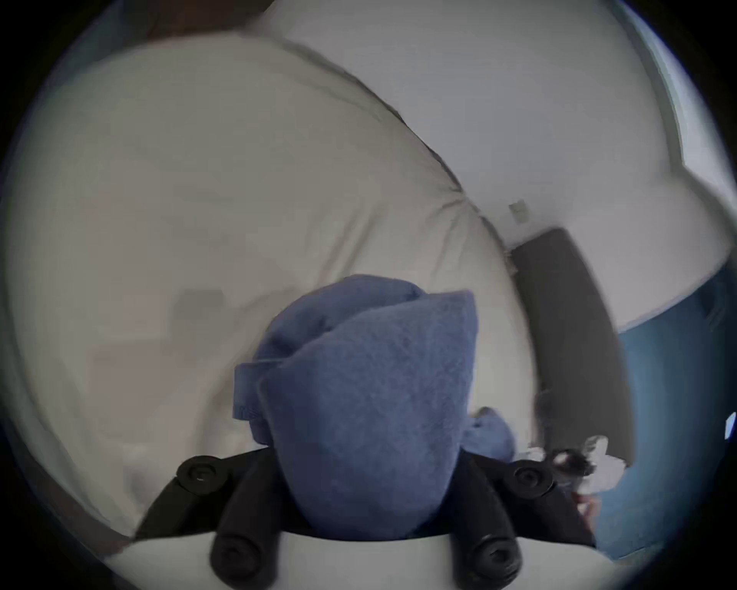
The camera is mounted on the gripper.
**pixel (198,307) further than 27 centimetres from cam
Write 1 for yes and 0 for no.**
0

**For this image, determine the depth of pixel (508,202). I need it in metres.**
1.138 metres

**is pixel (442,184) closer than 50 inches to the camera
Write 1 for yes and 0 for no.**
1

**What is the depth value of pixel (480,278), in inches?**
25.2 inches

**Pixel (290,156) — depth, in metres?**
0.297 metres

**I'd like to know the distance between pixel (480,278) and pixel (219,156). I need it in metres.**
0.718 metres

